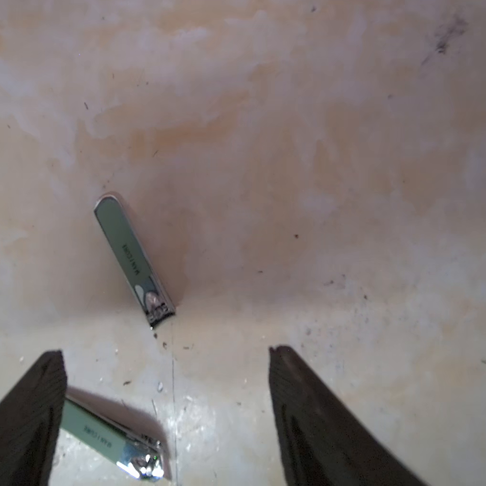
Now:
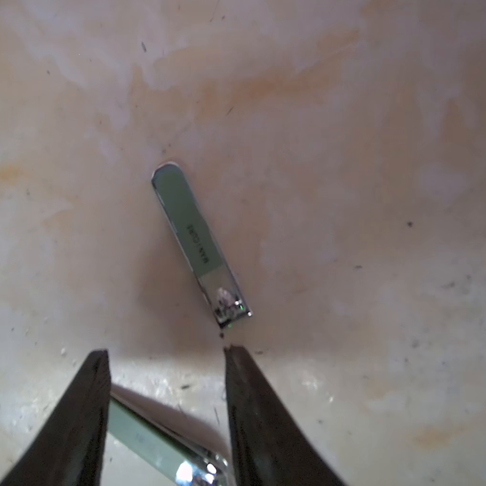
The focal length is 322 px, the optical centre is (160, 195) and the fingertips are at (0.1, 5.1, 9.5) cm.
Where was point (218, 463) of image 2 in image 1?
[159, 447]
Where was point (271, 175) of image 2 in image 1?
[189, 202]
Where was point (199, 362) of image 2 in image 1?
[138, 360]
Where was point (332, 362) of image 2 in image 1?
[245, 351]
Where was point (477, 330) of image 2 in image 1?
[353, 317]
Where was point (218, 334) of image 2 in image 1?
[152, 334]
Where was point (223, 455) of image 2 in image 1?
[164, 441]
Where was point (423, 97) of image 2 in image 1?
[298, 139]
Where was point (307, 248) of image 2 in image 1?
[219, 259]
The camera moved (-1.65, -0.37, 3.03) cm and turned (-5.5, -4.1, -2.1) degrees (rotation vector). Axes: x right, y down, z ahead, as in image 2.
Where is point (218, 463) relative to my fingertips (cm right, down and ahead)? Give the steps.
Match in image 1: (159, 447)
Lens distortion: small
Without the rotation = (159, 447) rotated by (5.5, 4.1, 2.1) degrees = (173, 401)
Disparity in y = 401 − 463 = -62 px
Pixels from centre = 401 − 195 = 206 px
Depth = (focal length × move down − pixels from centre × move ahead) / disparity = (322 × (-0.37) − 206 × 3.03) / (-62) = (-119.14 − 624.18) / (-62) = -743.32 / (-62) = 12.0 cm
Right of the camera ≈ 2.2 cm
Down from the camera ≈ 9.3 cm
From the fingertips = (right, down, depth) − fingertips = (2.2, 9.3, 12.0) − (0.1, 5.1, 9.5) = (2.1, 4.2, 2.5) cm
Between the fingers? no
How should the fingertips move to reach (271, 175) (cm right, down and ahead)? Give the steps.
Match in image 1: (189, 202)
Lens distortion: small
Without the rotation = (189, 202) rotated by (5.5, 4.1, 2.1) degrees = (213, 172)
Disparity in x = 213 − 271 = -58 px
Pixels from centre = 213 − 160 = 53 px
Depth = (focal length × move right − pixels from centre × move ahead) / disparity = (322 × (-1.65) − 53 × 3.03) / (-58) = (-531.3 − 160.59) / (-58) = -691.89 / (-58) = 11.9 cm
Right of the camera = (x − centre x) × depth / focal length = (271 − 160) × 11.9 / 322 = 4.1 cm
Down from the camera = (y − centre y) × depth / focal length = (175 − 195) × 11.9 / 322 = -0.7 cm
From the fingertips = (right, down, depth) − fingertips = (4.1, -0.7, 11.9) − (0.1, 5.1, 9.5) = (4.0, -5.8, 2.4) cm
Between the fingers? no
